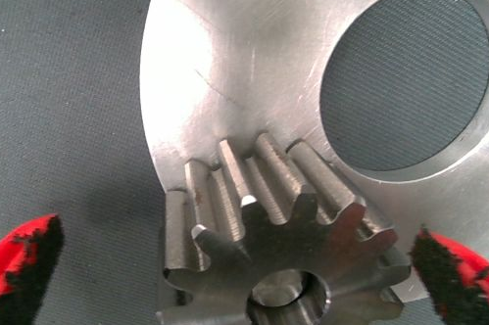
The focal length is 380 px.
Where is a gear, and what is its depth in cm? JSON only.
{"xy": [281, 265], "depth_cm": 7.3}
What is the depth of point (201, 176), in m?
0.091
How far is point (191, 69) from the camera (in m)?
0.091
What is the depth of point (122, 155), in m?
0.103
